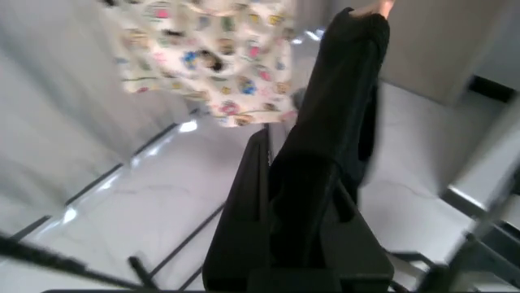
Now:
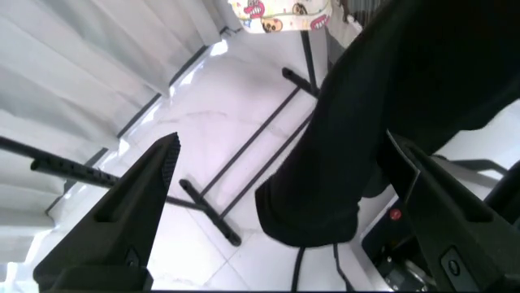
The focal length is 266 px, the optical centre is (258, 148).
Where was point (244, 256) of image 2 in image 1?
out of view
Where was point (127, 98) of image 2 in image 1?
[87, 166]
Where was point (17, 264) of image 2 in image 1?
out of view
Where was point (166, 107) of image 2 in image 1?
[125, 177]
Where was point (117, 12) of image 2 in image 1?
[96, 87]
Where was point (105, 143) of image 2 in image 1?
[49, 211]
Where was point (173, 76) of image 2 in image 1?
[139, 147]
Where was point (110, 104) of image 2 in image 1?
[67, 170]
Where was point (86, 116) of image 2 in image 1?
[36, 181]
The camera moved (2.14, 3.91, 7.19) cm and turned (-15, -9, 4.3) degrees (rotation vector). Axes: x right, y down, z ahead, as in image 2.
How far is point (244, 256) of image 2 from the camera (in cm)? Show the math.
Same point in image 1: out of view, so can't triangulate
Estimated depth ≈ 106.5 cm
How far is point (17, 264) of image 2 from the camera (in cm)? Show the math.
Same point in image 1: out of view, so can't triangulate
Estimated depth ≈ 132.6 cm
